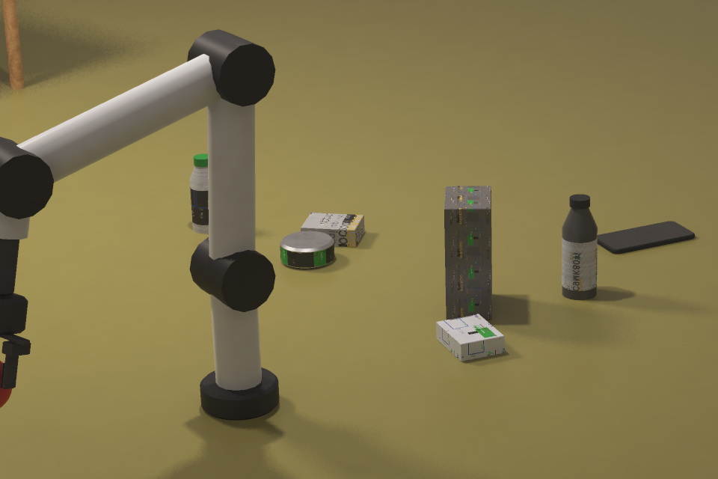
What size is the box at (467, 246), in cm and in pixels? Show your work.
Actual size ≈ 18.8 cm
Endpoints: (467, 186), (469, 315)
Size in pixels = √((469 − 467)² + (315 − 186)²) = 129 px
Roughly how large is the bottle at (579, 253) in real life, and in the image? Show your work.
Actual size ≈ 15.9 cm
Endpoints: (579, 194), (579, 299)
Size in pixels = 299 − 194 = 105 px
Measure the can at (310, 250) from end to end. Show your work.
Actual size ≈ 8.3 cm
Endpoints: (280, 250), (333, 250)
Size in pixels = 333 − 280 = 53 px
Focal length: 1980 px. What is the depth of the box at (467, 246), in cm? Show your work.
Distance = focal length × actual size / size in pixels = 1980 × 18.8 / 129 = 288.6 cm
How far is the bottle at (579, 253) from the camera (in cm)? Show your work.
Distance = focal length × actual size / size in pixels = 1980 × 15.9 / 105 = 299.8 cm
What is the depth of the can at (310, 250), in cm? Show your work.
Distance = focal length × actual size / size in pixels = 1980 × 8.3 / 53 = 310.1 cm
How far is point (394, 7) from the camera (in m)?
4.576
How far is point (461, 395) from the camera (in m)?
2.651
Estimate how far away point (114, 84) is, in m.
4.074
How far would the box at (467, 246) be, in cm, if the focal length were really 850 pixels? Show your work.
Distance = focal length × actual size / size in pixels = 850 × 18.8 / 129 = 123.9 cm
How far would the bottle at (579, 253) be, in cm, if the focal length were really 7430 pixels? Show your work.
Distance = focal length × actual size / size in pixels = 7430 × 15.9 / 105 = 1125.1 cm
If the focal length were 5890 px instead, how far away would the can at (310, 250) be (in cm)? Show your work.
Distance = focal length × actual size / size in pixels = 5890 × 8.3 / 53 = 922.4 cm
